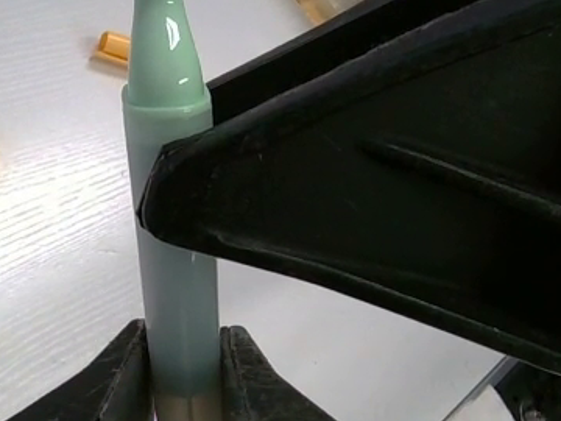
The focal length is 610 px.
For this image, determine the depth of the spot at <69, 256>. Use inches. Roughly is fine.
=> Around 14 in
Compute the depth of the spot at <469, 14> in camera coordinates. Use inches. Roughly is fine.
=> Around 4 in
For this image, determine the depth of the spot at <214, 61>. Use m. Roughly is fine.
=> Around 0.48 m
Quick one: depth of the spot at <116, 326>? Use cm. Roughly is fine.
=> Around 35 cm
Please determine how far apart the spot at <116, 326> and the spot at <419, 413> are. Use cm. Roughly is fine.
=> Around 24 cm
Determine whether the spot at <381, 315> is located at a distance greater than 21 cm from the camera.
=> Yep
